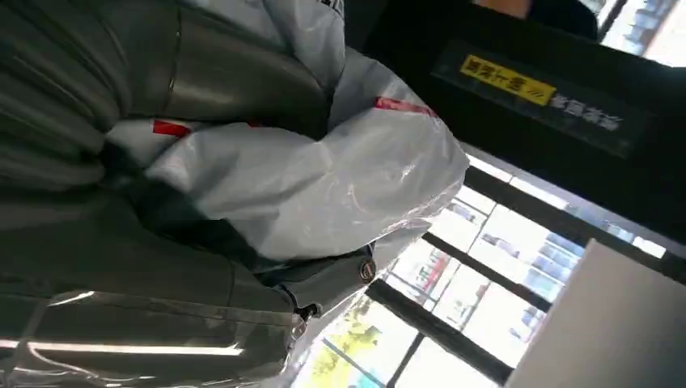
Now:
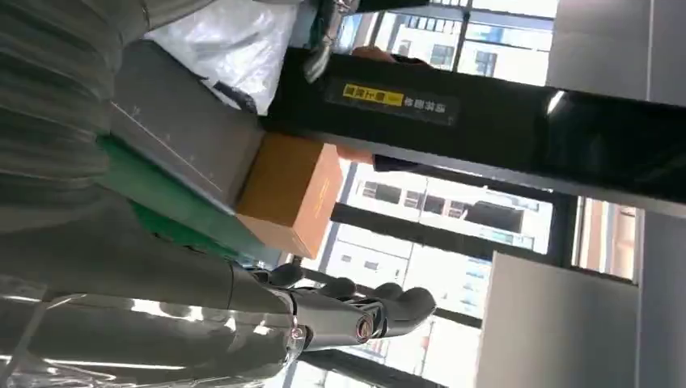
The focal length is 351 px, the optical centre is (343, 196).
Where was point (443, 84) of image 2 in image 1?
[624, 82]
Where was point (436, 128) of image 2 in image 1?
[592, 153]
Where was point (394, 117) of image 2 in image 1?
[530, 121]
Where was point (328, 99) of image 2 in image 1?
[436, 72]
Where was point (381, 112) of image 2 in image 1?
[511, 110]
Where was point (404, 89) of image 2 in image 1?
[558, 79]
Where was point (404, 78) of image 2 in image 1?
[563, 59]
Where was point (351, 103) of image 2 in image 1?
[469, 85]
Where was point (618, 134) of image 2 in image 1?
out of view
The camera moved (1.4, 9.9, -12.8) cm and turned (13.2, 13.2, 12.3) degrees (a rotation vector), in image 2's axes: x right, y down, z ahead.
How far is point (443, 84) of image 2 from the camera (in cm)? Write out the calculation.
Same point in image 1: (624, 82)
Lens distortion: small
Without the rotation = (624, 82) rotated by (-13.2, -13.2, -12.3) degrees = (483, 136)
Shift in y = 136 − 84 = 52 px
Pixels from centre = 136 − 196 = -60 px
Depth = (focal length × move down − pixels from centre × move ahead) ÷ shift = (351 × 9.9 − (-60) × (-12.8)) ÷ 52 = (3474.9 − 768) ÷ 52 = 2706.9 ÷ 52 = 52.1 cm
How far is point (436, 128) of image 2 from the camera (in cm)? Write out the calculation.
Same point in image 1: (592, 153)
Lens distortion: small
Without the rotation = (592, 153) rotated by (-13.2, -13.2, -12.3) degrees = (479, 197)
Shift in y = 197 − 128 = 69 px
Pixels from centre = 197 − 196 = 1 px
Depth = (focal length × move down − pixels from centre × move ahead) ÷ shift = (351 × 9.9 − 1 × (-12.8)) ÷ 69 = (3474.9 − (-12.8)) ÷ 69 = 3487.7 ÷ 69 = 50.5 cm
